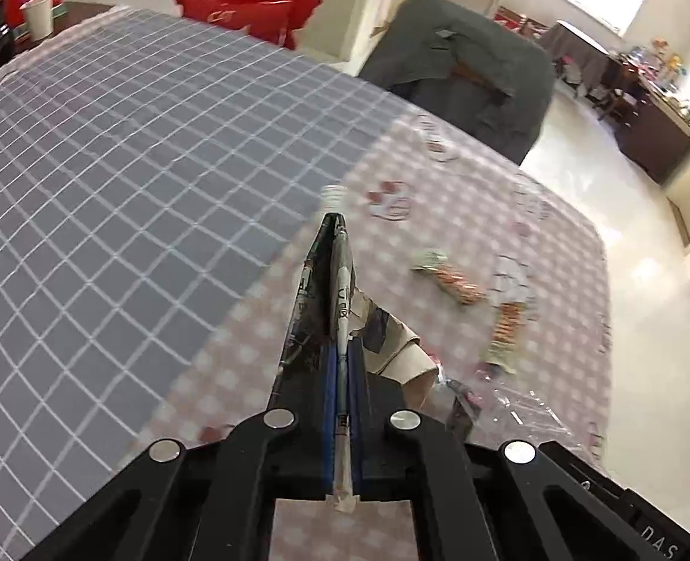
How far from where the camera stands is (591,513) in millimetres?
47

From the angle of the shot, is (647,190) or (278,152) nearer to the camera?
(278,152)

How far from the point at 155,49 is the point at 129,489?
619mm

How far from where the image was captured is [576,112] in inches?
110.41

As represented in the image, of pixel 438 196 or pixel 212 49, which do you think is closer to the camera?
pixel 438 196

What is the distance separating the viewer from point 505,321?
1.065 ft

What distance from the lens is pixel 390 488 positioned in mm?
68

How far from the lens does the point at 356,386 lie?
0.097 metres

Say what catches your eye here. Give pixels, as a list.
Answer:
- folded newspaper (308, 306)

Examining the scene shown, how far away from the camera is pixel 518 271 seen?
1.221ft

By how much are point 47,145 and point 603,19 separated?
5.182m

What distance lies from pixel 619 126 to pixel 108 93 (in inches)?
168.51

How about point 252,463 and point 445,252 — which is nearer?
point 252,463

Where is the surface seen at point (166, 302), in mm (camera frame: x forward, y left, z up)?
(262, 139, -19)

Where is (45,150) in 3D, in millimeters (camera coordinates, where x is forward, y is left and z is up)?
(300, 349, 143)

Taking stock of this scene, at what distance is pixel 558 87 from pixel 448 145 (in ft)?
12.511

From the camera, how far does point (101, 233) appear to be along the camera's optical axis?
0.275m

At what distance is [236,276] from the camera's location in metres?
0.289
